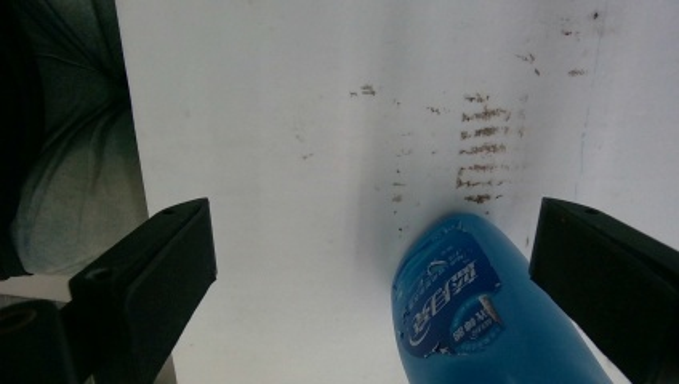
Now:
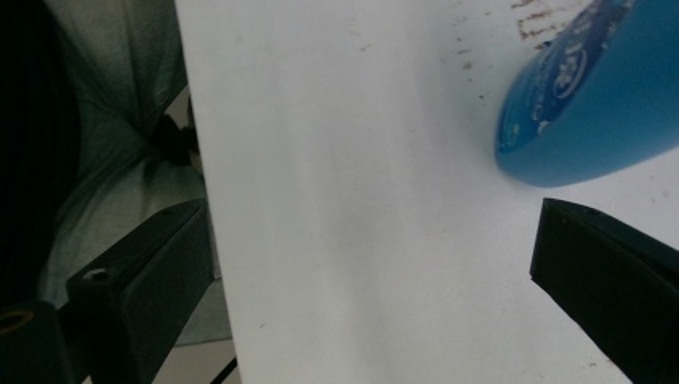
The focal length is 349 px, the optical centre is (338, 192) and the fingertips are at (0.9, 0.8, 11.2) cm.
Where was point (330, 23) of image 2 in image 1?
[278, 121]
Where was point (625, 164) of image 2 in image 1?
out of view
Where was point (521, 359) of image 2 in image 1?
out of view
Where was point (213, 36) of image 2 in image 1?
[161, 102]
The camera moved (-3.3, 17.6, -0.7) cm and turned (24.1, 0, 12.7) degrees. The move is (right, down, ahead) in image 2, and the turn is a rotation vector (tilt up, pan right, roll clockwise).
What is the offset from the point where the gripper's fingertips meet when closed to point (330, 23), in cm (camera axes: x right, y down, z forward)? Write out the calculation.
Match in image 1: (278, 121)
Lens distortion: small
Corrected for the turn = (278, 121) rotated by (-24.1, 0, -12.7) degrees = (280, 284)
Disparity in y = 284 - 23 = 261 px
Pixels from centre = 284 - 192 = 92 px
Depth = (focal length * move down - pixels from centre * move ahead) / disparity = (349 * 17.6 - 92 * (-0.7)) / 261 = (6142.4 - (-64.4)) / 261 = 6206.8 / 261 = 23.8 cm
Right of the camera ~ -0.5 cm
Down from the camera ~ -11.7 cm
From the fingertips = (right, down, depth) - fingertips = (-0.5, -11.7, 23.8) - (0.9, 0.8, 11.2) = (-1.4, -12.5, 12.6) cm
If I closed now, would that point be between the fingertips? no
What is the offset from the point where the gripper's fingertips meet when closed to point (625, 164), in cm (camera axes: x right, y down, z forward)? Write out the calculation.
Match in image 1: out of view, so can't triangulate
Depth ~ 14.5 cm
Right of the camera ~ 12.1 cm
Down from the camera ~ -1.2 cm
From the fingertips = (right, down, depth) - fingertips = (12.1, -1.2, 14.5) - (0.9, 0.8, 11.2) = (11.2, -2.0, 3.3) cm
If I closed now, would that point be between the fingertips? no
